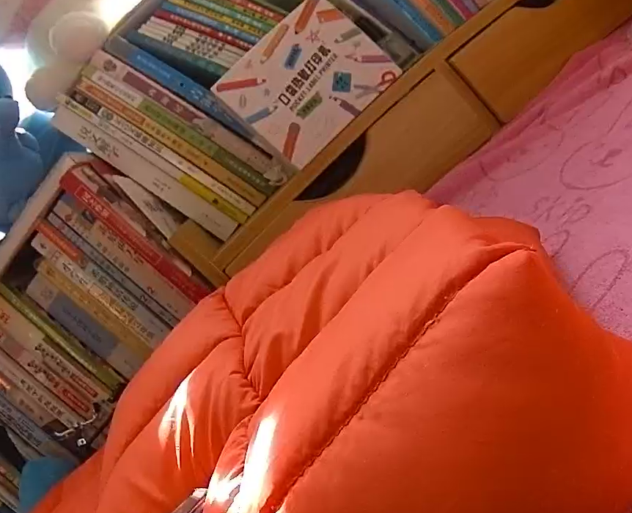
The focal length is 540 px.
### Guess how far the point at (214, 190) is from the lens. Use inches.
19.5 inches

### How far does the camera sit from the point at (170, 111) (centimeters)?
47.5 centimeters

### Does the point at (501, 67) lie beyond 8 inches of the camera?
Yes

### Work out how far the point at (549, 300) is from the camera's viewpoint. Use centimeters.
7.4 centimeters

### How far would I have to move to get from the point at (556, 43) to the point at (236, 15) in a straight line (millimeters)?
276 millimeters

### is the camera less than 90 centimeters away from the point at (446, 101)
Yes

